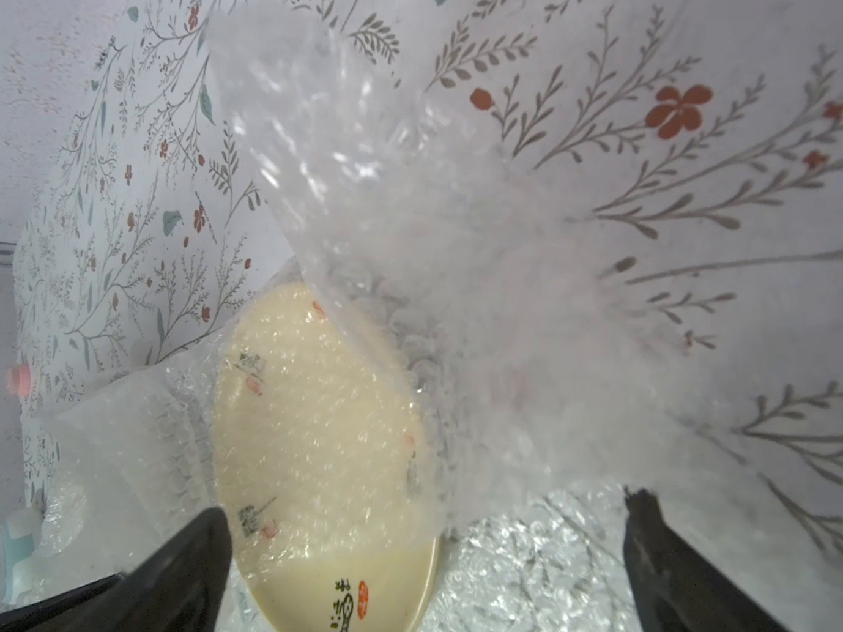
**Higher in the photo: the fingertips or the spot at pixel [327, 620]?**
In the photo, the fingertips appear higher than the spot at pixel [327, 620].

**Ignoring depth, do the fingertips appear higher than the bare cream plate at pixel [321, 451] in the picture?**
No.

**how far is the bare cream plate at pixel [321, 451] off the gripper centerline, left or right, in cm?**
It's 5.3 cm to the left.

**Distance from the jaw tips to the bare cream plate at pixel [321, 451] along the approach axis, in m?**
0.082 m.

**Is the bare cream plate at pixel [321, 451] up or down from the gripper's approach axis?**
Move down.

